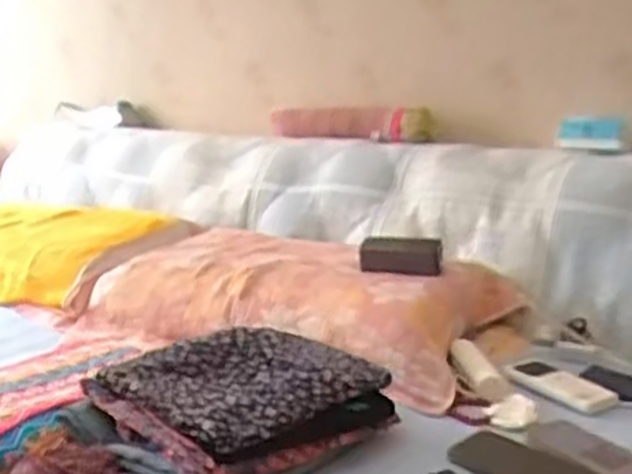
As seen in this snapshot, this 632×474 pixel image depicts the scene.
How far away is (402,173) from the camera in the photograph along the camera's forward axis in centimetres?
151.8

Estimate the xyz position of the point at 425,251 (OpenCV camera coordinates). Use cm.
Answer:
(17.2, 2.3, 126.8)

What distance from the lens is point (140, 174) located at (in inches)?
77.40

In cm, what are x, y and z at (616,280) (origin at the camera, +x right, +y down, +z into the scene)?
(47.4, 6.8, 129.0)

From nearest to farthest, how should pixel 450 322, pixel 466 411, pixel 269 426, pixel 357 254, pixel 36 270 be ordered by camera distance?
pixel 269 426
pixel 466 411
pixel 450 322
pixel 357 254
pixel 36 270

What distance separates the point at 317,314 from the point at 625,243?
0.52m

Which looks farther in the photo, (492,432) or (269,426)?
(492,432)

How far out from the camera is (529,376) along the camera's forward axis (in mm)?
1132

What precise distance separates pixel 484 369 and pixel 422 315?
114 mm

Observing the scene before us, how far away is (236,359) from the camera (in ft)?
3.14

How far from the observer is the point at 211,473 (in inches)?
30.89

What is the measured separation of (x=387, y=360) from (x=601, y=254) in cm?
43.8

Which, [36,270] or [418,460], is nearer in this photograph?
[418,460]

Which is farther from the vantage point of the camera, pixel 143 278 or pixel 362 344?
pixel 143 278

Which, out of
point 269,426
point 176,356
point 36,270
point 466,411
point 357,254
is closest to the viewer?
point 269,426

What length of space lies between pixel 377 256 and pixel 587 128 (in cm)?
45.0

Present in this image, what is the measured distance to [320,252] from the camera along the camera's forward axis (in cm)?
136.2

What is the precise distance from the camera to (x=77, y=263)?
58.54 inches

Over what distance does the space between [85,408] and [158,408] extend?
3.69 inches

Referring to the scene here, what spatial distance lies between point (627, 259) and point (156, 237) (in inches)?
32.55

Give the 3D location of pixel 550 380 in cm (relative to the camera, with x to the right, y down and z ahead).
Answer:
(32.4, 19.8, 112.4)

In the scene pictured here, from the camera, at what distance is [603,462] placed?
0.94 m

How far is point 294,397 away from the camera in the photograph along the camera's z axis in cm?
88.9
